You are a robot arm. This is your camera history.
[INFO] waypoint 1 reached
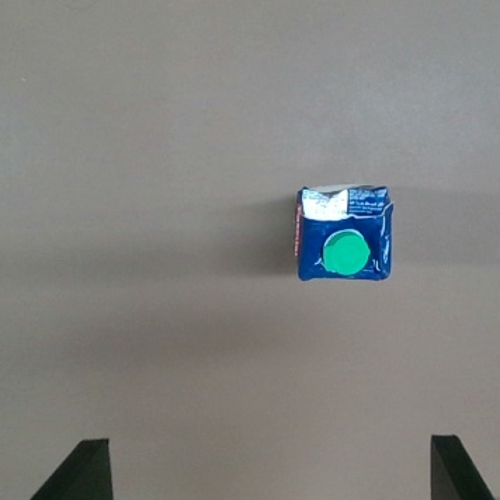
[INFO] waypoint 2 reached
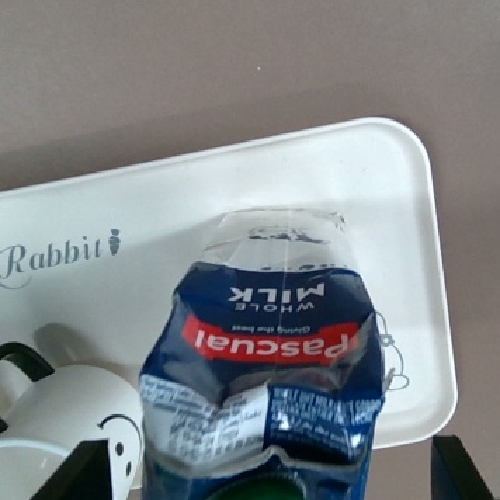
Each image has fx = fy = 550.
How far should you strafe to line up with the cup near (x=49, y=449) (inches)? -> Left: 4.7 inches
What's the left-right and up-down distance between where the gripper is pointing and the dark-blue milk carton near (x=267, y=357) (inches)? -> Left: 0.0 inches, up: 1.1 inches
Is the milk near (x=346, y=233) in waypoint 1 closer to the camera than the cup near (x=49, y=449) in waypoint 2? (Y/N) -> N
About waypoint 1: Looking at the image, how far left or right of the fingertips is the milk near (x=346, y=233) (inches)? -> Right: 1.6 inches
